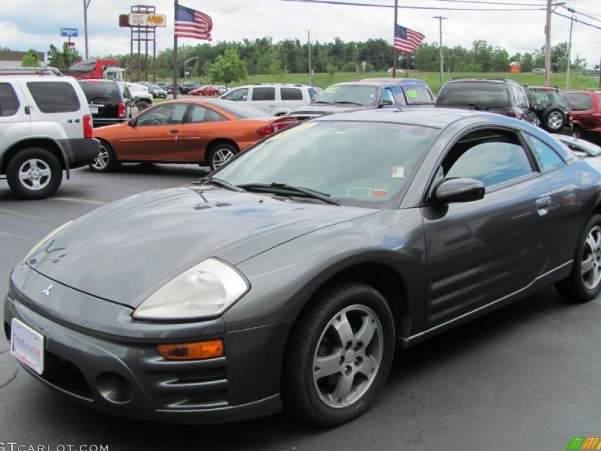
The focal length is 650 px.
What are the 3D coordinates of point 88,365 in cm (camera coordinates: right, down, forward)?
(-84, 56, 260)

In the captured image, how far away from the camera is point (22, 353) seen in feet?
9.55

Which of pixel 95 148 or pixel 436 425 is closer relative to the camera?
pixel 436 425

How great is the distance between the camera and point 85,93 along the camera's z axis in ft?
65.2

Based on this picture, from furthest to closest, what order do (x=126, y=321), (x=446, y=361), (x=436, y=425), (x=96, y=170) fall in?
(x=96, y=170), (x=446, y=361), (x=436, y=425), (x=126, y=321)

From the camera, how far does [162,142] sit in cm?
1186

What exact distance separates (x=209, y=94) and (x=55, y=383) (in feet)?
217

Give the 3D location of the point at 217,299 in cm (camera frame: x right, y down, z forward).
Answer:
(-33, 30, 262)

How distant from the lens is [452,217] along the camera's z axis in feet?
11.6

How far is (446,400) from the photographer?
10.9ft

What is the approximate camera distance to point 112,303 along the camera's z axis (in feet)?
8.77

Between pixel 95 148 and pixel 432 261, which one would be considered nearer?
pixel 432 261

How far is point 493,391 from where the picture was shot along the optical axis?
3.44m

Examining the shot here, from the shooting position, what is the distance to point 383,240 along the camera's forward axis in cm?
316

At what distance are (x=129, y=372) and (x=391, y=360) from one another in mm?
1346

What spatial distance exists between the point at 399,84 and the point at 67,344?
1366 centimetres

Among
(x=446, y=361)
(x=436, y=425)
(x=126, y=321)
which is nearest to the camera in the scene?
(x=126, y=321)

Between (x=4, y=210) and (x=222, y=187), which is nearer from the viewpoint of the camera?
(x=222, y=187)

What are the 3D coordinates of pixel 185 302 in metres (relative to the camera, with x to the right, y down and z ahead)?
(-0.46, 0.31, 2.62)

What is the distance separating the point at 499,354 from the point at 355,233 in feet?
4.87

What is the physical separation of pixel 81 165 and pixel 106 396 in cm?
814

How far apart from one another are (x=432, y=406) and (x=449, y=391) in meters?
0.21

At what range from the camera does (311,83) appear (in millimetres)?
73095
